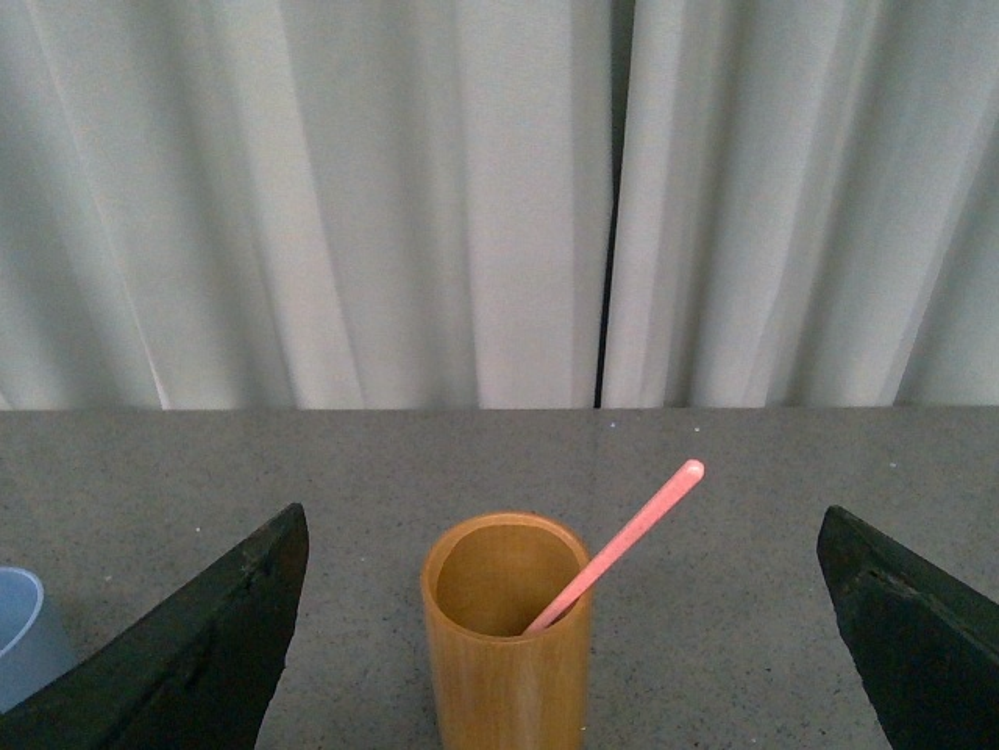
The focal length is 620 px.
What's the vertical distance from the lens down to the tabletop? 0.344 metres.
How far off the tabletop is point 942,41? 0.342 metres.
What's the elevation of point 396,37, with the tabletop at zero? 0.353 metres.
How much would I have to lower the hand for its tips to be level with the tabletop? 0.276 metres.
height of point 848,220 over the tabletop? 0.191 metres.
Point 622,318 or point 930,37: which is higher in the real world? Point 930,37.
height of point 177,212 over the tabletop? 0.217 metres.
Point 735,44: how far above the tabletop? 0.342 metres.
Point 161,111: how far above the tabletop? 0.303 metres.
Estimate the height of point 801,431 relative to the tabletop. 0.000 metres.
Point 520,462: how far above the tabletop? 0.000 metres.
